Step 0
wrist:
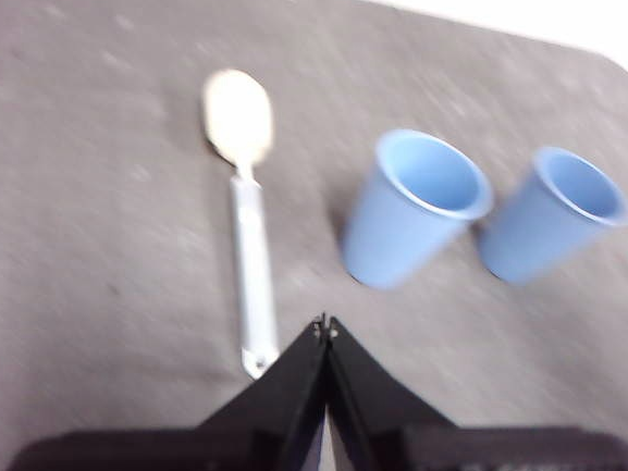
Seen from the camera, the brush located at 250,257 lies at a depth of thirty-six centimetres.
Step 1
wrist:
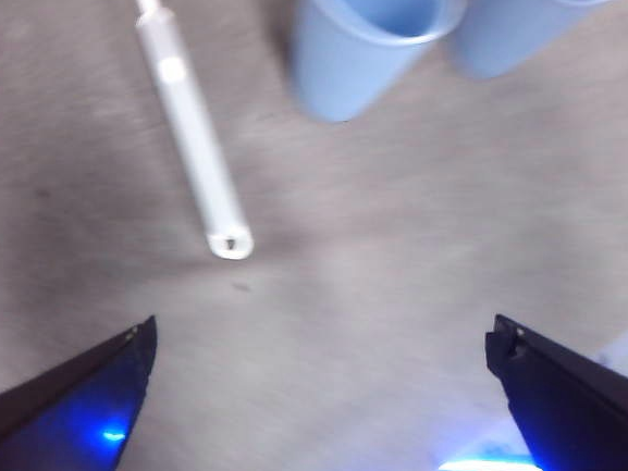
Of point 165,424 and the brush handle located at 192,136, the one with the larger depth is the brush handle located at 192,136.
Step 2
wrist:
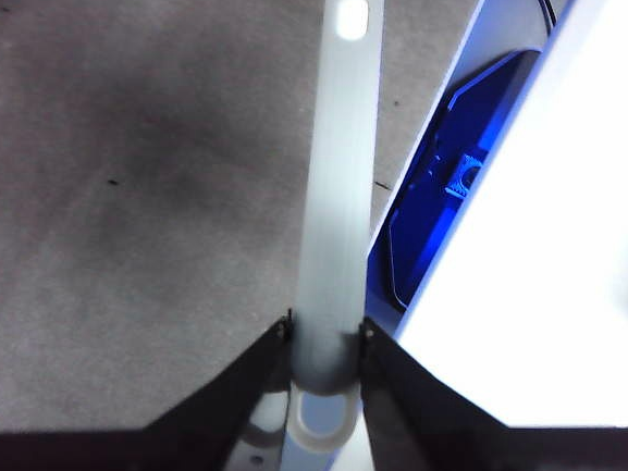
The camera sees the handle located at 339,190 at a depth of twelve centimetres.
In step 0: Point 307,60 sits fifty-nine centimetres from the camera.
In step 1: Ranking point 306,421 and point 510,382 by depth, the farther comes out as point 306,421.
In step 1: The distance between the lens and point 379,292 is thirty-two centimetres.
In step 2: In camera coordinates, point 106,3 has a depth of twenty-nine centimetres.
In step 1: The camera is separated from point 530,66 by forty-two centimetres.
